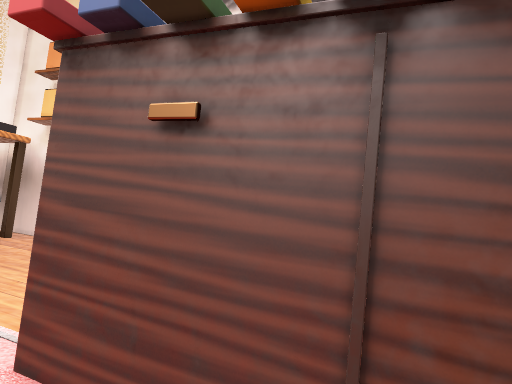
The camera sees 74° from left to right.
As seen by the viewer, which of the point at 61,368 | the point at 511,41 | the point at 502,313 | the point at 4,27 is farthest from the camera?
the point at 4,27

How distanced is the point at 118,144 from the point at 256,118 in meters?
0.278

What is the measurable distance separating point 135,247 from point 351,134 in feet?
1.325

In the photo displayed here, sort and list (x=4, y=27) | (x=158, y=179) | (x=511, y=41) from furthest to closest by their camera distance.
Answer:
(x=4, y=27)
(x=158, y=179)
(x=511, y=41)

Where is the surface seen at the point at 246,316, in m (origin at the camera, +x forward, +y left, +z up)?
(0.498, 0.014, -0.184)

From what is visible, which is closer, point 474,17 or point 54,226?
point 474,17

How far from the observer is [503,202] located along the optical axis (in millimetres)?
393

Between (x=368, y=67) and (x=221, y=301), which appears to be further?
(x=221, y=301)

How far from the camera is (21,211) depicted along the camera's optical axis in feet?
9.686

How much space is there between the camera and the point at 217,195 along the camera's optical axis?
1.766ft

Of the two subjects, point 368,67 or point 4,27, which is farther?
point 4,27

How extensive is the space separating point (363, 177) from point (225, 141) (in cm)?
22.3

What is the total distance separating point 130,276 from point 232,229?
212 mm

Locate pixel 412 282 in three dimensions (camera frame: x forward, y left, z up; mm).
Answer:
(420, -195, -112)

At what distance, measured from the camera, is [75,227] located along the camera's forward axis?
0.649 metres

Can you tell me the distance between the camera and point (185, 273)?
545 millimetres

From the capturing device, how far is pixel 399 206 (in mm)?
435

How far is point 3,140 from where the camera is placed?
2659mm

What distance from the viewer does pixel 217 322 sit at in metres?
0.515

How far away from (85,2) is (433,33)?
1.884 feet

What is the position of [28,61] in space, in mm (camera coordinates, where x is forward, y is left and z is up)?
(3139, 2113, 1212)

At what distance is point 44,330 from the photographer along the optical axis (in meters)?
0.651

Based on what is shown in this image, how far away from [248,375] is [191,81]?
1.559ft
